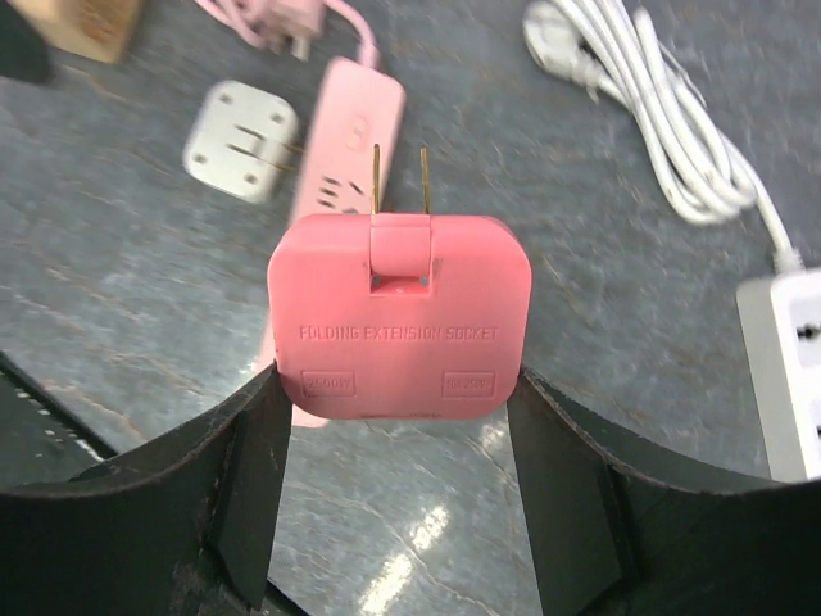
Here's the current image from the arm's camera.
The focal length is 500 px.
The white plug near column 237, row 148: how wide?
around 2.4 inches
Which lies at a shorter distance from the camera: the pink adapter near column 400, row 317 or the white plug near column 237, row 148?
the pink adapter
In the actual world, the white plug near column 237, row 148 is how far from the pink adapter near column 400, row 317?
around 9.0 inches
